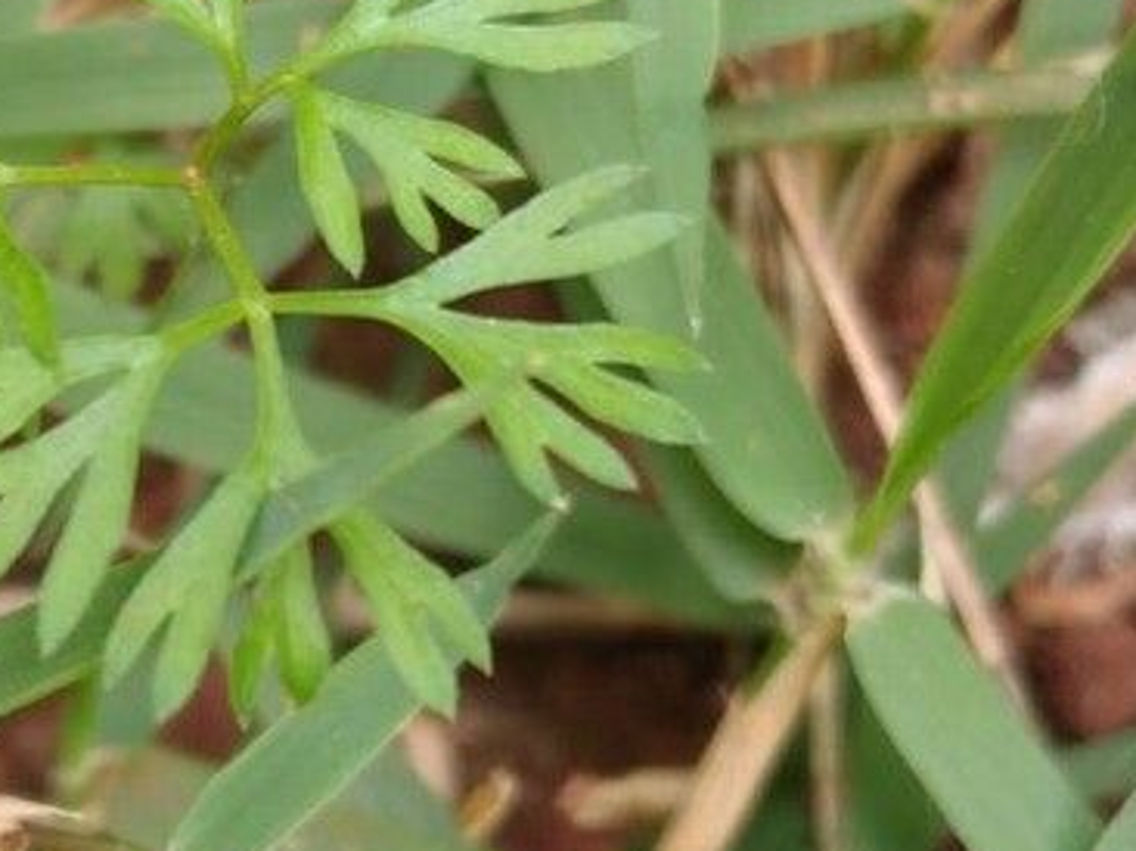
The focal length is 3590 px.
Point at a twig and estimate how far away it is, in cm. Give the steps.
Position in the image: (889, 420)
Opposite edges: (771, 153), (1025, 706)
Apparent size = sqrt((1025 - 771)^2 + (706 - 153)^2) = 609 px
Real size ≈ 3.1 cm
Depth = focal length * real size / apparent size = 3590 * 3.1 / 609 = 18.3 cm
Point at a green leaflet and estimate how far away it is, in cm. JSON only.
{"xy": [318, 746], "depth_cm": 16.4}
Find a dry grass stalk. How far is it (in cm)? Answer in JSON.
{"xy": [730, 781], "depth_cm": 18.3}
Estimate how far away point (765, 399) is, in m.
0.175
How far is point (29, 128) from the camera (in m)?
0.180
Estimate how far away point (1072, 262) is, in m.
0.162
